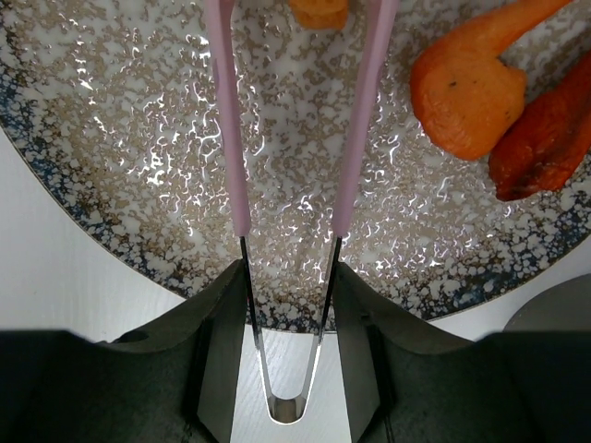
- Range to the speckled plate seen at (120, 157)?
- 16.6 centimeters
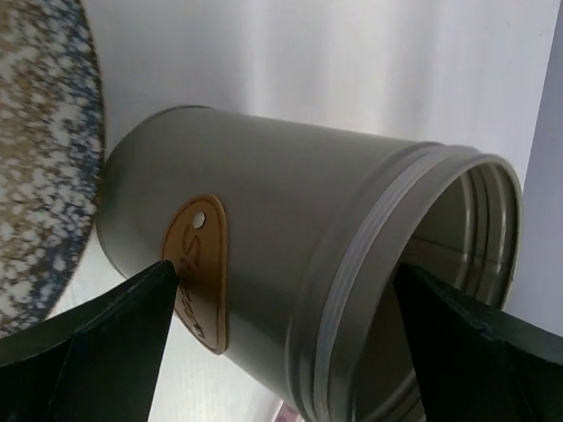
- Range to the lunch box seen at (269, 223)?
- 12.7 centimeters
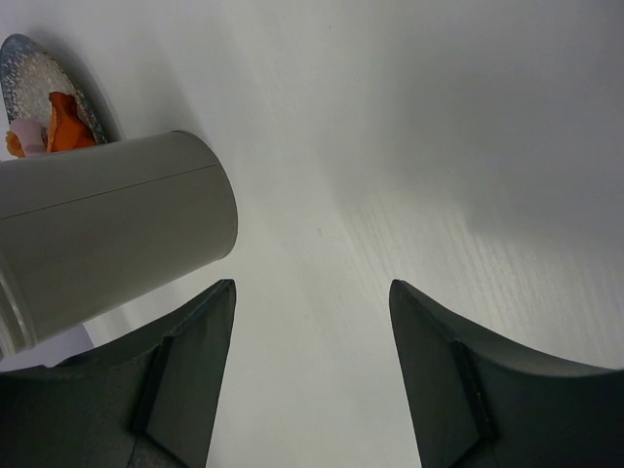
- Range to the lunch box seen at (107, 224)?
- 21.1 centimeters
